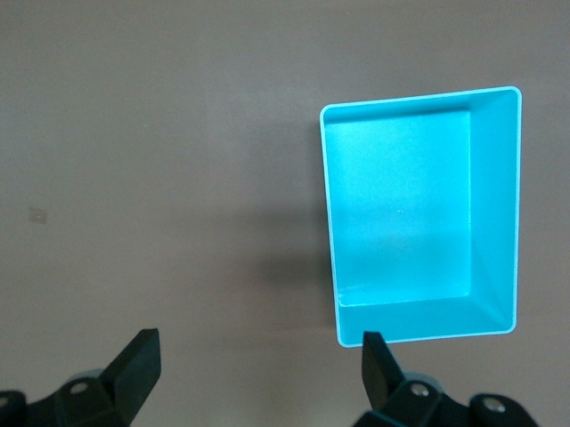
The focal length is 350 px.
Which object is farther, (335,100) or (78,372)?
(78,372)

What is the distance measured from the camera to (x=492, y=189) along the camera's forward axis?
0.470m

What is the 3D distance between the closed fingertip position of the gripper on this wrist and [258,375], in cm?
47.6

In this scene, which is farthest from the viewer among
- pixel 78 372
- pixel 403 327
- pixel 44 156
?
pixel 78 372

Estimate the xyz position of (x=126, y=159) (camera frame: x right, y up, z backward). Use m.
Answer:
(-0.245, 0.085, -0.525)

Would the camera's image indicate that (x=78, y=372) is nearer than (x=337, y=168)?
No

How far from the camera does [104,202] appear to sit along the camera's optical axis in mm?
537

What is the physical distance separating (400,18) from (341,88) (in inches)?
4.93

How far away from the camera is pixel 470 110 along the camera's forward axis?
50.0 cm

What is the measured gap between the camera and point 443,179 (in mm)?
523

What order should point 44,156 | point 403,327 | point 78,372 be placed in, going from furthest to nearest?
1. point 78,372
2. point 44,156
3. point 403,327

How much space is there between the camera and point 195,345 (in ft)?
1.897

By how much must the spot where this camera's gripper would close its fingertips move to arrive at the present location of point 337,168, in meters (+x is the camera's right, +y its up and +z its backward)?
(0.088, 0.130, -0.359)

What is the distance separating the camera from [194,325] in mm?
571

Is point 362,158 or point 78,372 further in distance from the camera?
point 78,372

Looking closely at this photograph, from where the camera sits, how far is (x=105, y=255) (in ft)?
1.812

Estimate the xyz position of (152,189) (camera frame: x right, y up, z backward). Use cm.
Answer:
(-20.8, 3.9, -53.2)

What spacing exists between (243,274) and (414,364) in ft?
1.071

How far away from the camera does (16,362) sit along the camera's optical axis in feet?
1.932

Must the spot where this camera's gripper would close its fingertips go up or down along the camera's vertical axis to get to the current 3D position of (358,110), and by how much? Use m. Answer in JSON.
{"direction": "up", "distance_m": 0.195}

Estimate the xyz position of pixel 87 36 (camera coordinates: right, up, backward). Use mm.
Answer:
(-289, 259, -494)

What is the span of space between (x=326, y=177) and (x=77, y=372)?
0.544 metres

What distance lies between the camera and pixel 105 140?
20.47 inches

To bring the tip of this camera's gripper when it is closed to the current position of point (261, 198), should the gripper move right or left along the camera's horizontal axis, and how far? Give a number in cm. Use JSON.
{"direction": "left", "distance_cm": 2.9}

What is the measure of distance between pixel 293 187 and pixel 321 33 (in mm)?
224

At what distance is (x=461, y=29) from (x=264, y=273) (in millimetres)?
462

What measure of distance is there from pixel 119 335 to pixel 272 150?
40.2cm
